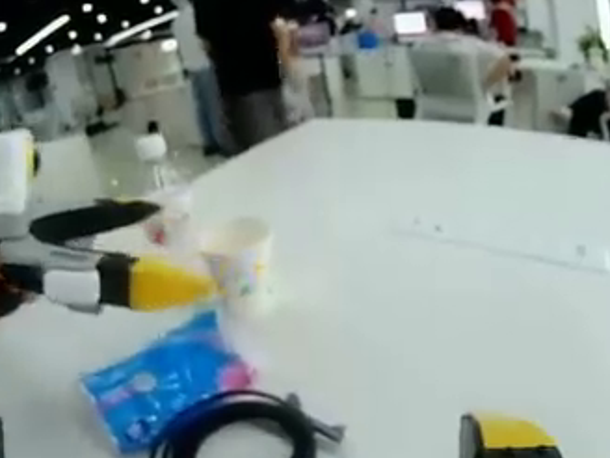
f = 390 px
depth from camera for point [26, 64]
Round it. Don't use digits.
three hundred seventy-nine centimetres
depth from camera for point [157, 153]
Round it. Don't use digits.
thirty-seven centimetres
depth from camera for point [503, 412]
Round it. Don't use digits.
twenty-four centimetres
